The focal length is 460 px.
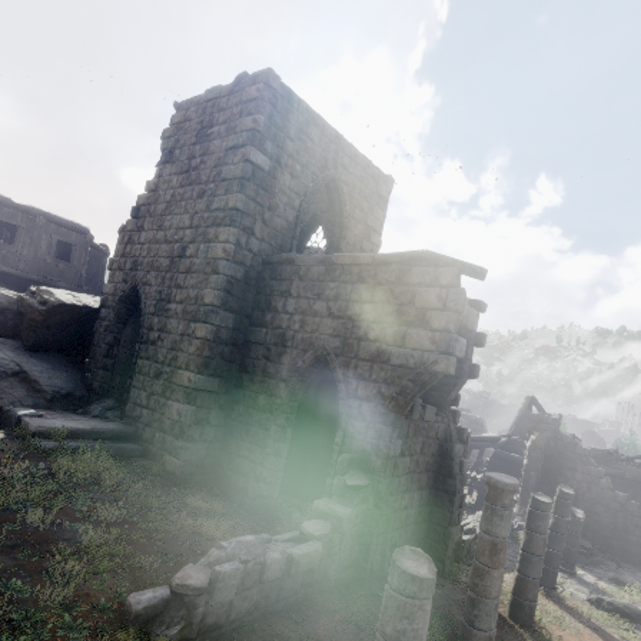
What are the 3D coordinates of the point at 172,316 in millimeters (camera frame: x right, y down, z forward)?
(-3865, -36, 12773)

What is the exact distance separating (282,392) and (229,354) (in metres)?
2.00

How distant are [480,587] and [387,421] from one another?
332 centimetres

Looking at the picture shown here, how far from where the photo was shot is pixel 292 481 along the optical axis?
14.0 metres

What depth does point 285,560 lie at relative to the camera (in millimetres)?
6691

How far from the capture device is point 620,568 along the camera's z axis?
649 inches

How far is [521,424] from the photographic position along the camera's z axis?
31.2m

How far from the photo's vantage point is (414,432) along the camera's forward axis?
32.8 ft

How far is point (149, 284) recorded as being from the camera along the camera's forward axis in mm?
13951

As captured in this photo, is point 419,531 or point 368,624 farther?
point 419,531

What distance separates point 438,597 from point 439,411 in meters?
4.35

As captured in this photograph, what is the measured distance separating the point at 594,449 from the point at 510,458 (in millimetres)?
5407

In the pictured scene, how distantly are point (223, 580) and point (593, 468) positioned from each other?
19765mm

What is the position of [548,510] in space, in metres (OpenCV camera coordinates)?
(5.30, 4.40, 9.77)

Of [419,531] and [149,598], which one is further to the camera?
[419,531]

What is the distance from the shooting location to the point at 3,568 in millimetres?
6008

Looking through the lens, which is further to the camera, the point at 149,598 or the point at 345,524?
the point at 345,524

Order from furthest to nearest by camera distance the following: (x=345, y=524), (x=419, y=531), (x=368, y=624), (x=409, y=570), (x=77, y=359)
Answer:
(x=77, y=359)
(x=419, y=531)
(x=345, y=524)
(x=368, y=624)
(x=409, y=570)

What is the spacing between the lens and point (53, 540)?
22.7ft

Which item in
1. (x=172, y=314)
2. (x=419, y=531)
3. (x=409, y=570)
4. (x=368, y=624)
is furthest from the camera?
(x=172, y=314)

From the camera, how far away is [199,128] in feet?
46.0

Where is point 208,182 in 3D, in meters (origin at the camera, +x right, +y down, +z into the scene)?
(-2.92, -3.64, 13.08)

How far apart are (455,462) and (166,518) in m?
6.72
